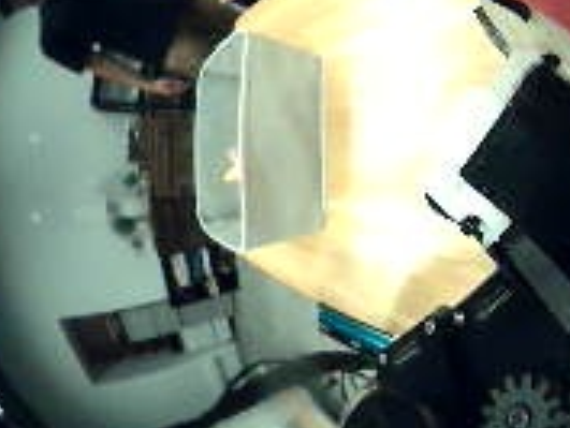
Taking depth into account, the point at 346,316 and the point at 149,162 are 7.3 ft apart.
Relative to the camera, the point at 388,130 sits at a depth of 1.0 ft.
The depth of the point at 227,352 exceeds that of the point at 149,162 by 4.0 ft.
